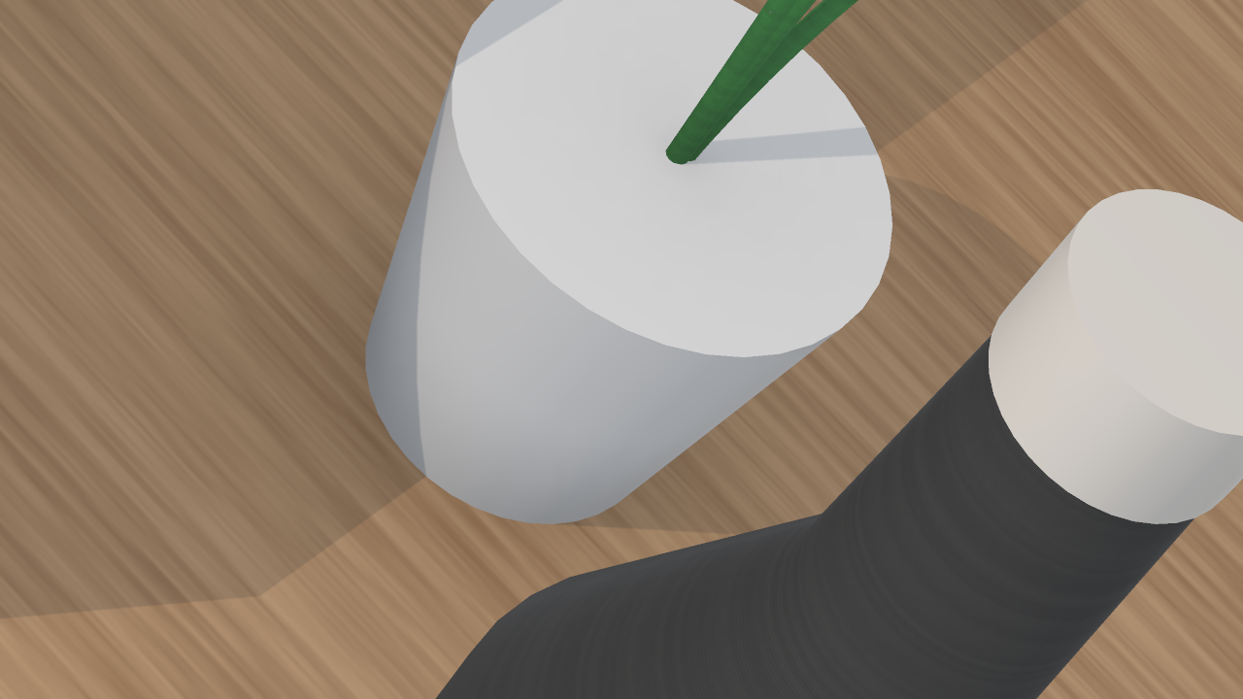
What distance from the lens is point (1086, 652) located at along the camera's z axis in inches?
30.55

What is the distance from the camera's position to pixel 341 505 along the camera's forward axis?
72.2 cm

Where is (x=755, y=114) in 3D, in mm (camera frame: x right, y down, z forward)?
(24, -43, 711)

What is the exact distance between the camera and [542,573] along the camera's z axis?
732mm

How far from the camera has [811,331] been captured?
2.251ft

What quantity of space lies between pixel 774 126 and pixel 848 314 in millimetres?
41

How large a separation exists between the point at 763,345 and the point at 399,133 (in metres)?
0.128

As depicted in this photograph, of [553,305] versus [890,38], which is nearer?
[553,305]

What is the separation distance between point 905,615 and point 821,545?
1.6 cm

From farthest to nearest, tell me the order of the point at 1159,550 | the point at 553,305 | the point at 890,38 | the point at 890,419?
1. the point at 890,38
2. the point at 890,419
3. the point at 553,305
4. the point at 1159,550

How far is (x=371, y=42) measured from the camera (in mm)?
790

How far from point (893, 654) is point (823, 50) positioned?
0.430m

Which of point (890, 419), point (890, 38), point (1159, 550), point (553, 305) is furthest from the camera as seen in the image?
point (890, 38)

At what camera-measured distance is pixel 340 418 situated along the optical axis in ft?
2.404

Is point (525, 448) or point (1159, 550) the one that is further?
point (525, 448)

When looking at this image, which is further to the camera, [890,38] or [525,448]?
[890,38]

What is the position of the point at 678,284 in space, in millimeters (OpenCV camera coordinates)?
(10, -11, 679)

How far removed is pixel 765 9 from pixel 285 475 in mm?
130

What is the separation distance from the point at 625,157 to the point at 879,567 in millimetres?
278

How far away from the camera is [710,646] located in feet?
1.453

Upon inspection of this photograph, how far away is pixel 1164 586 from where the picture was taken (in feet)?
2.608

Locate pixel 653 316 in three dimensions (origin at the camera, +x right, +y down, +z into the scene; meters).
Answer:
(0.005, -0.006, 0.673)

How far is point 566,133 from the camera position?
0.689 m
